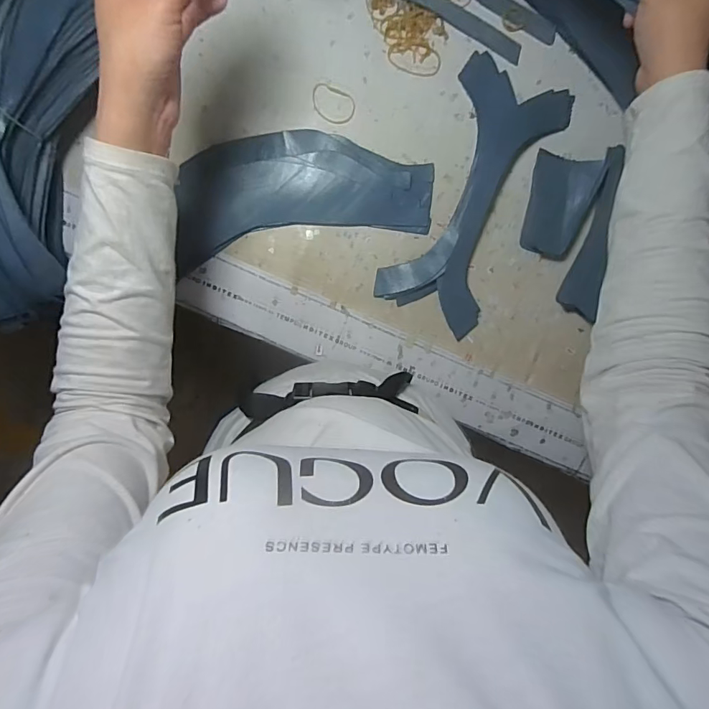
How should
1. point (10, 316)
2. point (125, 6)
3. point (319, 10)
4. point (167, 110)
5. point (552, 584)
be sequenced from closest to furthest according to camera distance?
point (552, 584) < point (125, 6) < point (167, 110) < point (10, 316) < point (319, 10)

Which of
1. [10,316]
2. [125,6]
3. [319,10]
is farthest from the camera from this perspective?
[319,10]

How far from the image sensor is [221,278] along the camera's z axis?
491mm

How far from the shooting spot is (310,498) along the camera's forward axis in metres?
0.231

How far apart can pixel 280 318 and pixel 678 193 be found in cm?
36.1

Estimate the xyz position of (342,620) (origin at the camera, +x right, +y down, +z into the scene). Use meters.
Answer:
(-0.005, 0.102, 0.177)

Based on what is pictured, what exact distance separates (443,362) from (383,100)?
27.8 cm

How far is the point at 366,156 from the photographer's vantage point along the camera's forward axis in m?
0.469

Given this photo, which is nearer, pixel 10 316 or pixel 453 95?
pixel 10 316

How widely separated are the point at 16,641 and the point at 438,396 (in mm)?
401

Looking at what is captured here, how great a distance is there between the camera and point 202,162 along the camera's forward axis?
0.471 metres

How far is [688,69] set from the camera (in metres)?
0.316

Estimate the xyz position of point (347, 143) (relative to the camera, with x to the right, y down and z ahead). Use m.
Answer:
(-0.007, -0.215, 0.469)

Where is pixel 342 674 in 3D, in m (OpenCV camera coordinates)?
(-0.004, 0.112, 0.162)

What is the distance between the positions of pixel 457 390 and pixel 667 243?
0.802 feet

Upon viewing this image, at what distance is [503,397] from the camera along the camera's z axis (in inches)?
20.24

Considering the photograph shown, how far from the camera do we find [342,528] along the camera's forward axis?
216 mm

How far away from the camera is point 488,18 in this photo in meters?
0.454

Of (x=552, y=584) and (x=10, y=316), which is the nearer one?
(x=552, y=584)

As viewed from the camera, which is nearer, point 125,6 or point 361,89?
point 125,6

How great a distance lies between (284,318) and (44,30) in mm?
316

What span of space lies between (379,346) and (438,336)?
0.065 metres

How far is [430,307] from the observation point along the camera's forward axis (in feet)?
1.625
